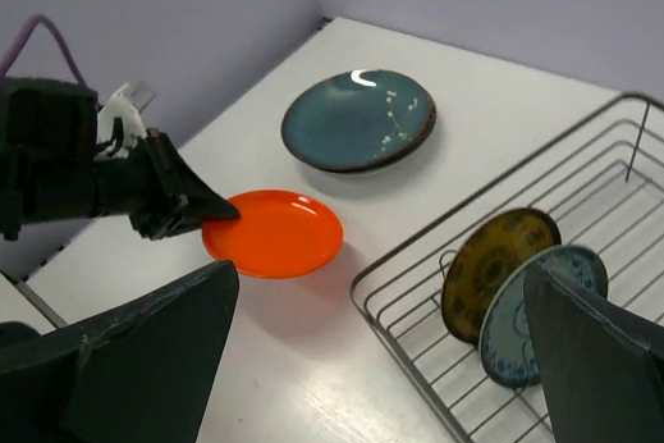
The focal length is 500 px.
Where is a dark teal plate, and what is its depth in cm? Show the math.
Pixel: (358, 119)
Edge pixels: (283, 142), (433, 99)
Span in the image = sqrt((433 - 283)^2 + (142 - 99)^2) = 156 px
True span ≈ 21.8 cm
Depth = focal length * true span / span in the image = 500 * 21.8 / 156 = 69.9 cm
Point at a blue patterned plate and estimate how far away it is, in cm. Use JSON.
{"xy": [507, 327], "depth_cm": 45.1}
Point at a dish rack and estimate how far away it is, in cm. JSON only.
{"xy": [356, 286], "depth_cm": 58.8}
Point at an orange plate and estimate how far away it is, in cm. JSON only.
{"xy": [273, 233], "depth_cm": 56.9}
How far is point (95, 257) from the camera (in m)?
0.690
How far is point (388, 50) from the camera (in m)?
0.883
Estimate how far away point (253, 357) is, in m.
0.560
